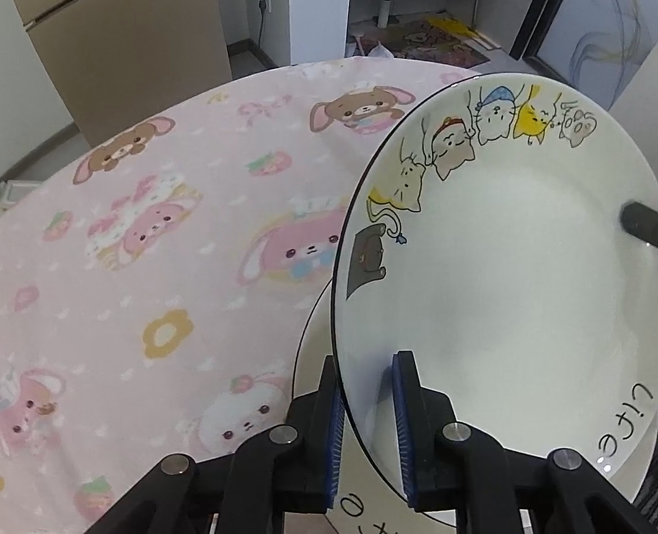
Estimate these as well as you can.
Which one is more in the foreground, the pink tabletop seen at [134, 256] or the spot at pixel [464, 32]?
The pink tabletop seen at [134, 256], it seems.

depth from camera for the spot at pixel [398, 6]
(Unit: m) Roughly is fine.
1.56 m, roughly.

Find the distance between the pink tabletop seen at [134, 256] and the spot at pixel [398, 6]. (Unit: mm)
I'd say 2001 mm.

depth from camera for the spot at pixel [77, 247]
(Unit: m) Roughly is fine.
The camera is 0.22 m from the spot at pixel [77, 247].

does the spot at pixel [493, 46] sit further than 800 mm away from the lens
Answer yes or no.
Yes

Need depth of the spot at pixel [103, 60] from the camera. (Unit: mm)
734 mm, roughly.

